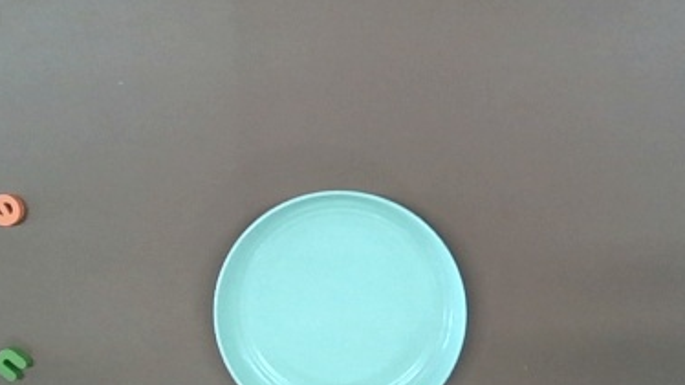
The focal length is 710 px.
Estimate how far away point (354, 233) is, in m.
0.57
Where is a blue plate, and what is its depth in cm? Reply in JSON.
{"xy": [339, 312], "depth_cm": 57.8}
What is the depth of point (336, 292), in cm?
57.6
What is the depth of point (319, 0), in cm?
54.8
